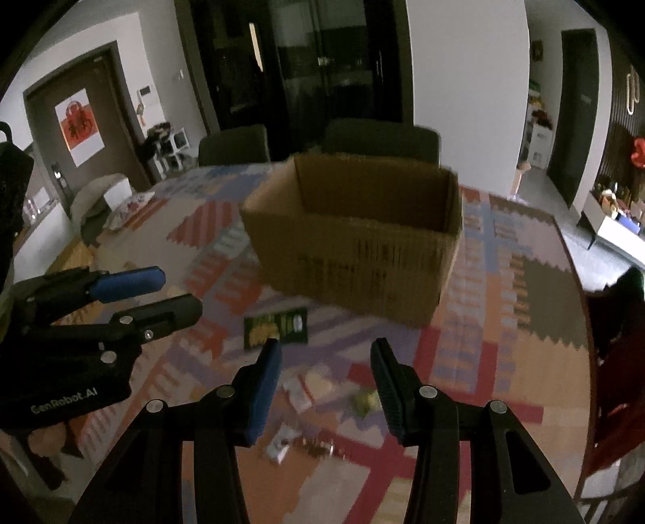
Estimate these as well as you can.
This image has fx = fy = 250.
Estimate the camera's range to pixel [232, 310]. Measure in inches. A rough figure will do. Estimated at 14 in.
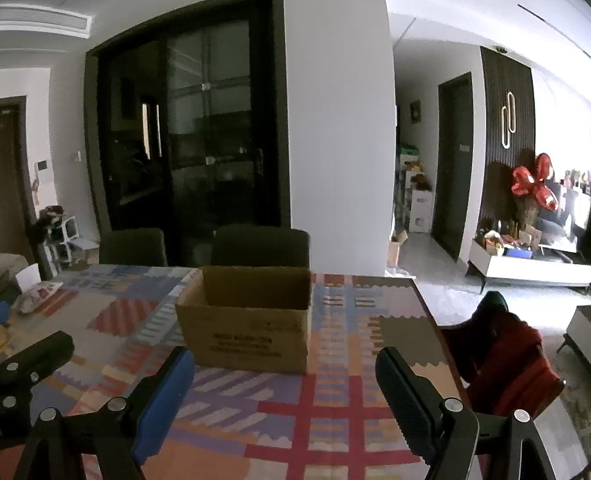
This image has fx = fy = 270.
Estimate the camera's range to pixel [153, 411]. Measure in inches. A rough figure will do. Estimated at 3 in.
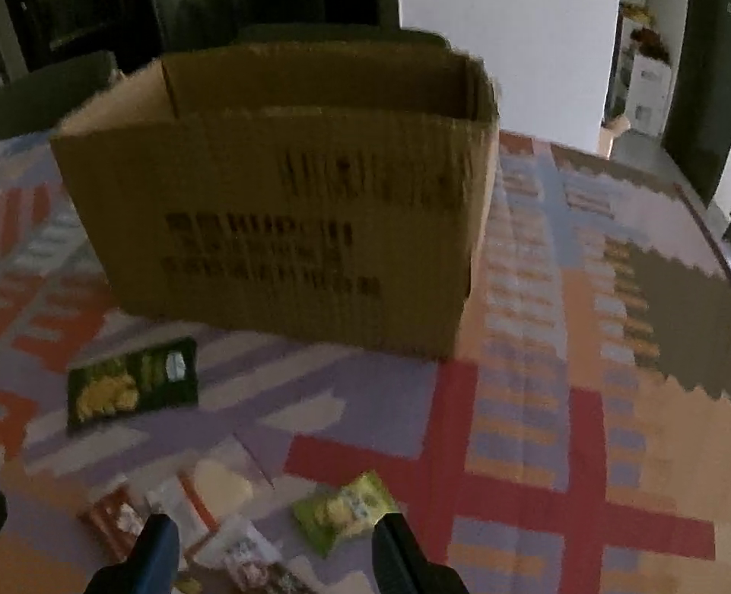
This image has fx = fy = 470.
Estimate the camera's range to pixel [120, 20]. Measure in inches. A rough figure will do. Estimated at 52 in.
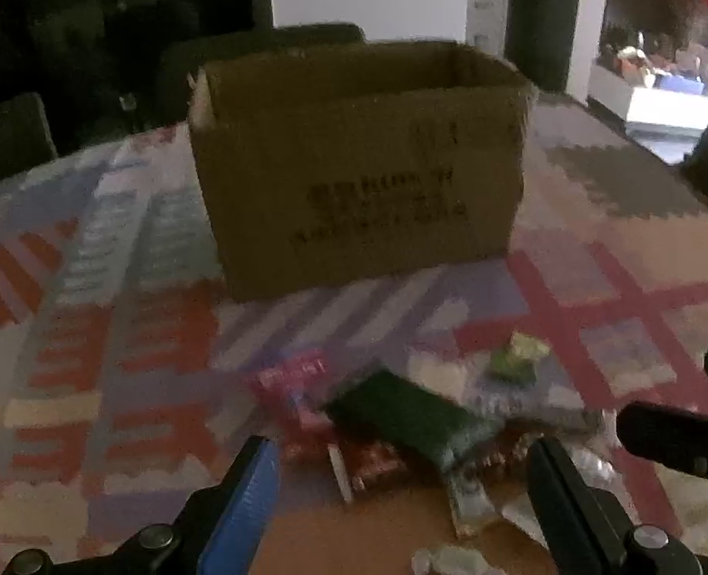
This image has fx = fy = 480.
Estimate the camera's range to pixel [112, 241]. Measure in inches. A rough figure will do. Estimated at 18 in.
